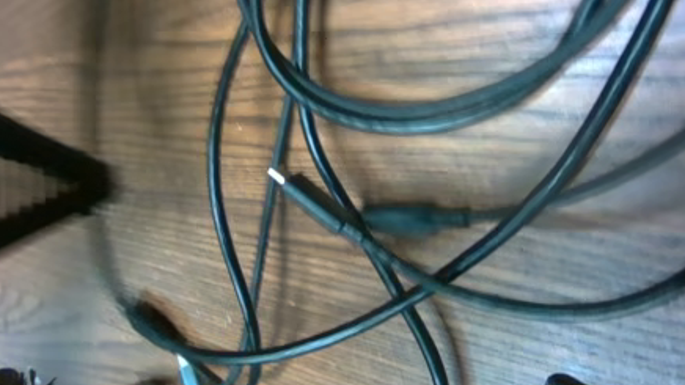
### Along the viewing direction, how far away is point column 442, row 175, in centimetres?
Around 16.7 centimeters

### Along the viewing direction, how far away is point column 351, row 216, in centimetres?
Around 18.6 centimeters

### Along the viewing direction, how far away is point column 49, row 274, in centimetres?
Around 32.9 centimeters

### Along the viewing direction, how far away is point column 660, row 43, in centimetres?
Around 13.1 centimeters

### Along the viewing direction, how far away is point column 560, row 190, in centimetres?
Around 14.9 centimeters

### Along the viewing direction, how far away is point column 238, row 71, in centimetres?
Around 20.3 centimeters

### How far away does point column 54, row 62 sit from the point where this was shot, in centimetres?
Around 27.3 centimeters

